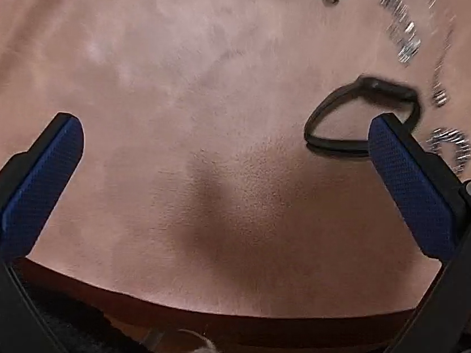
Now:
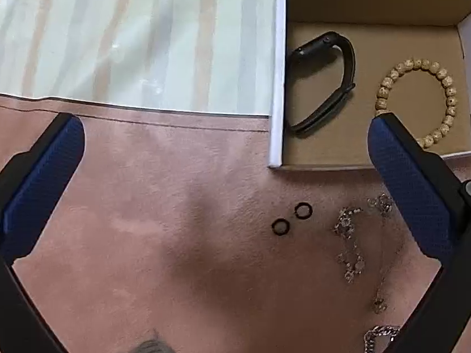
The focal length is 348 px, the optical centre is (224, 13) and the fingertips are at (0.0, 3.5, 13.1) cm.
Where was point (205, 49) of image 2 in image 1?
out of view
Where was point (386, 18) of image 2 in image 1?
out of view
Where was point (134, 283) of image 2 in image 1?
[179, 73]
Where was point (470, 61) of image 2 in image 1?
out of view
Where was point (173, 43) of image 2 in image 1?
out of view
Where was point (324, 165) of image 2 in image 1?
out of view
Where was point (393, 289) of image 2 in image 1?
[452, 80]
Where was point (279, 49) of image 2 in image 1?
out of view
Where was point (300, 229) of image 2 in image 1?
out of view
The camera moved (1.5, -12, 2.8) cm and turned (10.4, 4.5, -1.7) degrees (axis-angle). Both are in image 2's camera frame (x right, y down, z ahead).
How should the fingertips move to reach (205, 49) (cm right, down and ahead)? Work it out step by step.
Same point in image 1: out of view, so can't triangulate
Depth ≈ 27.6 cm
Right of the camera = (x - centre x) * depth / focal length = (205 - 224) * 27.6 / 348 = -1.5 cm
Down from the camera = (y - centre y) * depth / focal length = (49 - 13) * 27.6 / 348 = 2.9 cm
Offset = (right, down, depth) - fingertips = (-1.5, 2.9, 27.6) - (0.0, 3.5, 13.1) = (-1.5, -0.6, 14.5) cm
Would closing now pinch that exact spot? no
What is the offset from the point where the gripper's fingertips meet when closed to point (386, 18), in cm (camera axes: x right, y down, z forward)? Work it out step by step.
Same point in image 1: out of view, so can't triangulate
Depth ≈ 26.1 cm
Right of the camera ≈ 13.1 cm
Down from the camera ≈ 0.4 cm
Offset = (right, down, depth) - fingertips = (13.1, 0.4, 26.1) - (0.0, 3.5, 13.1) = (13.1, -3.1, 13.0) cm
Would closing now pinch that exact spot? no
